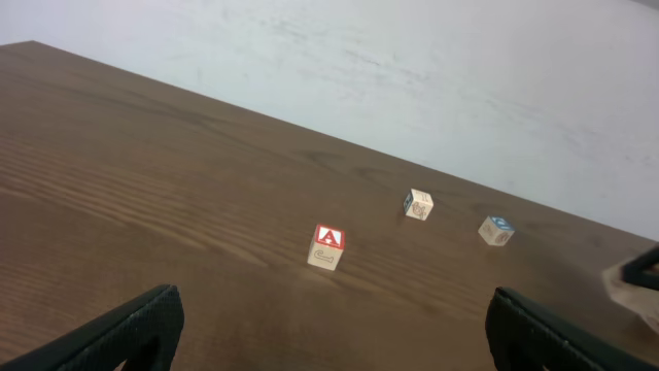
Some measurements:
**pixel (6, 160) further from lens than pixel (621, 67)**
no

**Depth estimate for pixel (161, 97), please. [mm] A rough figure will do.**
543 mm

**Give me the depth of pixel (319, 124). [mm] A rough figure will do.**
638 mm

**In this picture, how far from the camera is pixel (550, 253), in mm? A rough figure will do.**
508 mm

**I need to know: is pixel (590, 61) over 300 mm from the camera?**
yes

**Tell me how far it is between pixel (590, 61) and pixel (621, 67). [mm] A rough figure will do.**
55 mm

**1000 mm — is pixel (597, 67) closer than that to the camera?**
yes

